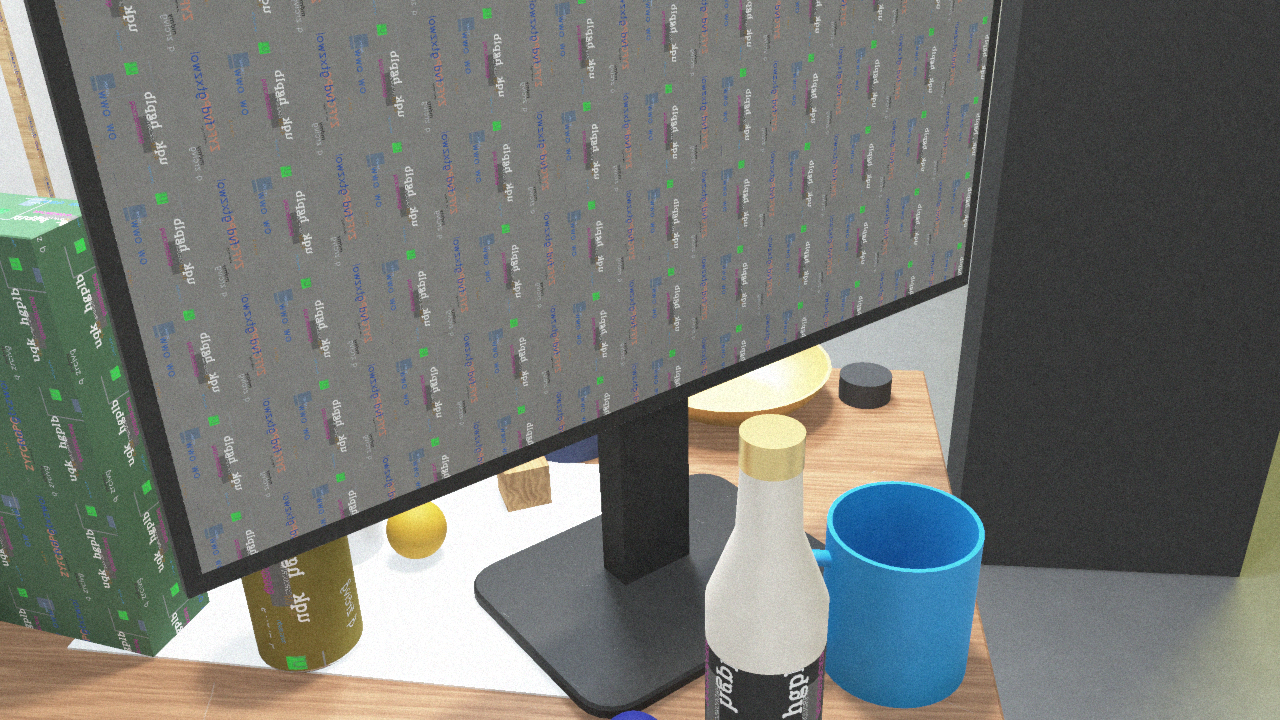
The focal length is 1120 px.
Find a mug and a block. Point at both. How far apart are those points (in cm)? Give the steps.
Mug: pixel (897, 610), depth ≈ 63.0 cm
Block: pixel (526, 485), depth ≈ 84.2 cm
Gap in the image plane ≈ 23.4 cm
Depth gap = 84.2 - 63.0 = 21.2 cm
Straight-line distance = √(gap in the image plane² + depth gap²) = √(23.4² + 21.2²) = 31.6 cm
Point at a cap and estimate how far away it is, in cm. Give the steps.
Pixel: (865, 385)
Edges: (839, 384), (890, 387)
Size in the image = √((890 - 839)² + (387 - 384)²) = 51 px
Physical size ≈ 4.3 cm
Distance from the camera = focal length × physical size / size in the image = 1120 × 4.3 / 51 = 94.4 cm
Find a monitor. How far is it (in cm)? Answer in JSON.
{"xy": [501, 261], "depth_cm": 58.5}
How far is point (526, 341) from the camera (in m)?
0.614
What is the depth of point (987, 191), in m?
1.825
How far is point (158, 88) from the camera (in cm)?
45.3
